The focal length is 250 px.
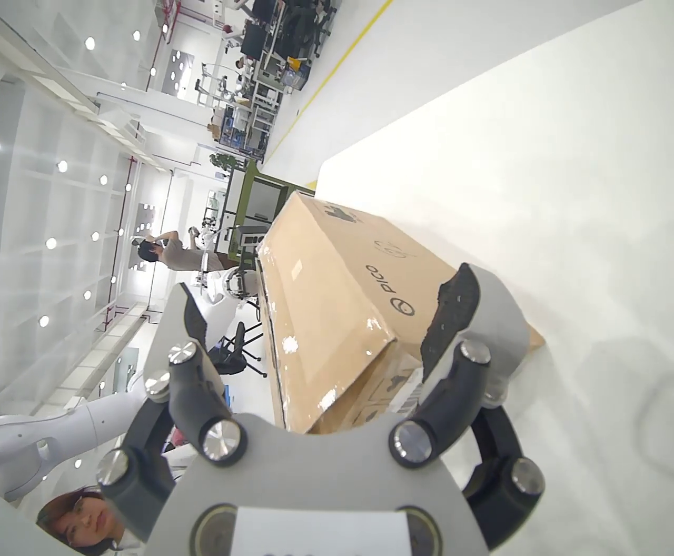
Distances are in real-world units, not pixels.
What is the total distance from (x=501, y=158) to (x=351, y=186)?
1.137 ft

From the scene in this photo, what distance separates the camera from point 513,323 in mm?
77

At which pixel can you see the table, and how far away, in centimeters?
(527, 184), 22.6 centimeters

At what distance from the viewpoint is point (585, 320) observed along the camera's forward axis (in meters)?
0.17

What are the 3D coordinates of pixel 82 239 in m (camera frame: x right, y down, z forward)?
(-4.834, -0.605, 4.945)

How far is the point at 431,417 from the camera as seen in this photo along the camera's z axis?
0.198ft

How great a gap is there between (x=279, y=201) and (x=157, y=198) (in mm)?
5714

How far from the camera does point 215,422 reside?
0.210ft

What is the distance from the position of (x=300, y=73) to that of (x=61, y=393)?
22.731 feet

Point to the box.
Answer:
(337, 257)

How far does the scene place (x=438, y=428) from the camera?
2.29 inches

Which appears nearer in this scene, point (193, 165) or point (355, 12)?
point (355, 12)

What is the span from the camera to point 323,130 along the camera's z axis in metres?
2.87

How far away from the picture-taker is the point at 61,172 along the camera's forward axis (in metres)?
4.18

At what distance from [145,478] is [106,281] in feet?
24.24

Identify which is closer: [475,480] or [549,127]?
[475,480]

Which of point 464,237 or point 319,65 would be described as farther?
point 319,65

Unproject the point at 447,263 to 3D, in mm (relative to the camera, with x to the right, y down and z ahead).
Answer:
(150, -7, 299)

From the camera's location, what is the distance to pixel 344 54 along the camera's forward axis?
2667 millimetres
